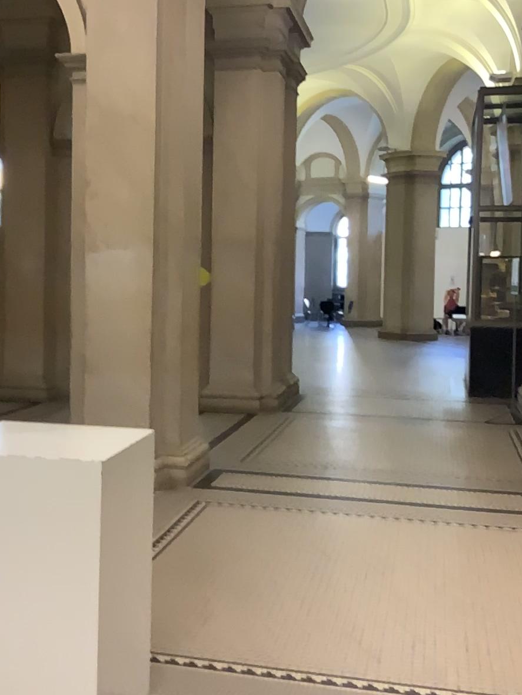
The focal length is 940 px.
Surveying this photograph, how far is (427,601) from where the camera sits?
4.63m

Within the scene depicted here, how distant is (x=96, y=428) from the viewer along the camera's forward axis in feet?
9.95

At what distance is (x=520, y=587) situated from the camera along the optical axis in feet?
15.9

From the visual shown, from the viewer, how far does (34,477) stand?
9.49ft

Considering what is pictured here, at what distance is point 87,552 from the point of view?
2868mm

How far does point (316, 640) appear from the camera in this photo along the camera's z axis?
412 centimetres
